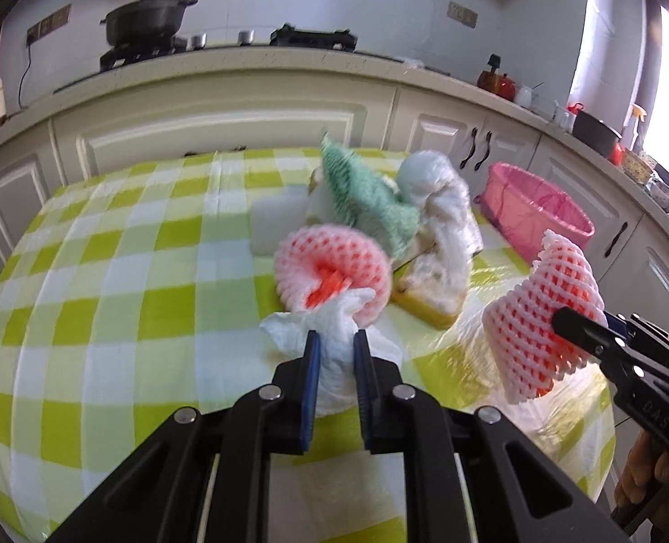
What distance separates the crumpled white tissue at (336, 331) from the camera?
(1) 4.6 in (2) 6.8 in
1
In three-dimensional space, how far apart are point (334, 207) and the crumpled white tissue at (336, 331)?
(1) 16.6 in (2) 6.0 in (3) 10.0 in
2
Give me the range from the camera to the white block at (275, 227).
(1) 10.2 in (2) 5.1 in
1
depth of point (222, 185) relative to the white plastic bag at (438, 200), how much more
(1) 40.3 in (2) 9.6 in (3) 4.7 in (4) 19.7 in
3
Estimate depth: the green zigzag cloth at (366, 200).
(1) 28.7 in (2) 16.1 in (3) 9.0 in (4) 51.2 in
3
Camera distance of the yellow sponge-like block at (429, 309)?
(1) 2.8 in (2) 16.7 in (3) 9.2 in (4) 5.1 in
3
